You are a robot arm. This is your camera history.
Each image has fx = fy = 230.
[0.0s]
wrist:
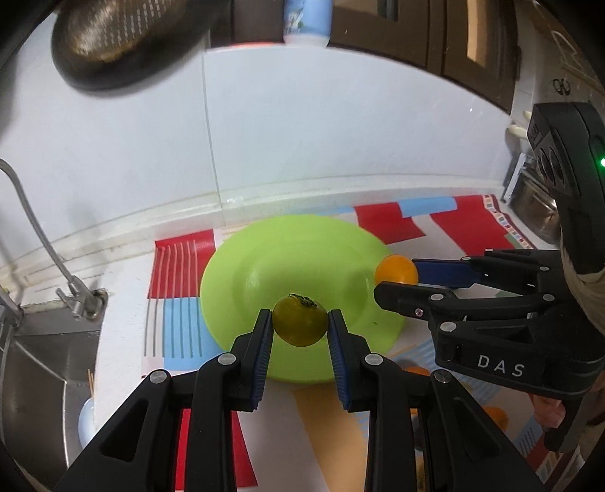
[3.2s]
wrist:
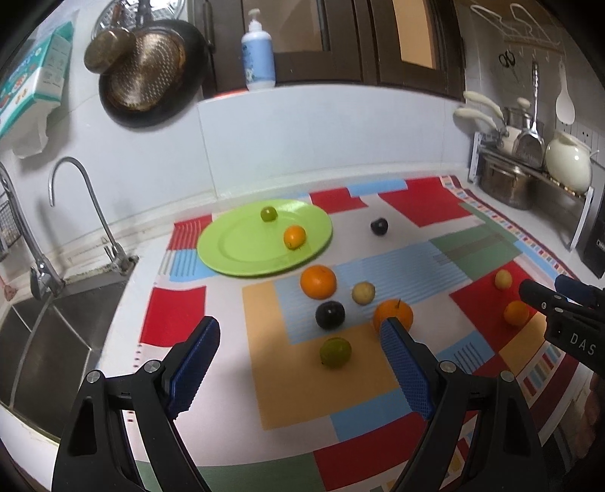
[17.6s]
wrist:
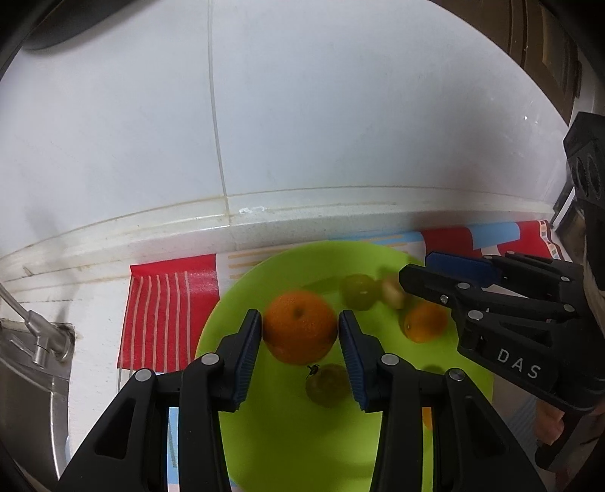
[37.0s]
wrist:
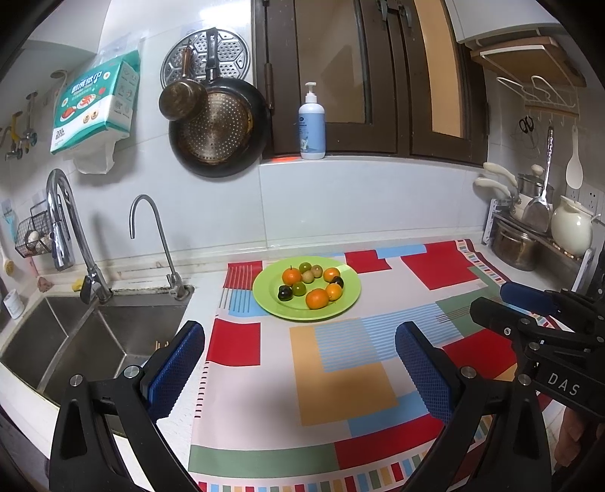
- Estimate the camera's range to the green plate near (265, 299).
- about 43.9 cm
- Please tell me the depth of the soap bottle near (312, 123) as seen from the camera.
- about 45.7 cm
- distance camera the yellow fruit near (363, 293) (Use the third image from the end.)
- about 24.2 cm
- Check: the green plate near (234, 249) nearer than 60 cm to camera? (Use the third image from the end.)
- yes
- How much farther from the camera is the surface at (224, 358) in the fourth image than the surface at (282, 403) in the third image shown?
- 19.6 cm
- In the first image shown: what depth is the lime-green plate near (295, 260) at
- about 27.5 cm
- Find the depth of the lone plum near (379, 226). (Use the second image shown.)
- about 35.4 cm
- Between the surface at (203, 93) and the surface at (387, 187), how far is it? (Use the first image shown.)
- about 30.1 cm
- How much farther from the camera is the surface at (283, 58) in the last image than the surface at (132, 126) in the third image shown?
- 30.8 cm
